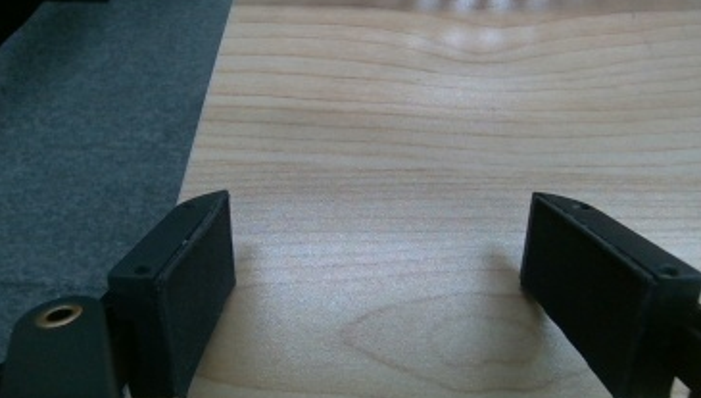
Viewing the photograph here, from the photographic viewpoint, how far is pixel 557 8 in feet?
0.518

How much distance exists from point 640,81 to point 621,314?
108mm

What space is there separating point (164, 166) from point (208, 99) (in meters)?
0.806

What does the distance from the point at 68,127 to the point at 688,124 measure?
108.4 centimetres

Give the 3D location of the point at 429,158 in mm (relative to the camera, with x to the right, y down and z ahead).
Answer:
(23, -12, 125)

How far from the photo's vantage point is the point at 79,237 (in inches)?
31.11

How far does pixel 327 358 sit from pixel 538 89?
0.108 m

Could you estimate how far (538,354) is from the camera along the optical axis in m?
0.099

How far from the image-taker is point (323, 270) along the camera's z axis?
10.8cm

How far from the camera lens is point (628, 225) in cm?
11.5

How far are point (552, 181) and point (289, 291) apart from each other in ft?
0.265

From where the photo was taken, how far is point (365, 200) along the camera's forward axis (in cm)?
11.8

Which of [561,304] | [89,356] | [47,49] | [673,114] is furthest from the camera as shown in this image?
[47,49]

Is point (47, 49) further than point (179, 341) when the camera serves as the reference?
Yes

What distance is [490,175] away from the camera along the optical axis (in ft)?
0.401

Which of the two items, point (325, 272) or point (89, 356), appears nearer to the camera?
point (89, 356)

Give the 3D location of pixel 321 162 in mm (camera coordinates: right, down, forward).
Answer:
(-9, -11, 124)

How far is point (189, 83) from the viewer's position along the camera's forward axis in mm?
973

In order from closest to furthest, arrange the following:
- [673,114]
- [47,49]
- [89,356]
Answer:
[89,356] → [673,114] → [47,49]

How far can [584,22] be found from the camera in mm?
154

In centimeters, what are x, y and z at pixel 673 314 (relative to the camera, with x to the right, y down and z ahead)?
(4.8, 1.7, 6.2)

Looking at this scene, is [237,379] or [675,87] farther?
[675,87]

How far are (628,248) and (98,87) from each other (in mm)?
1142
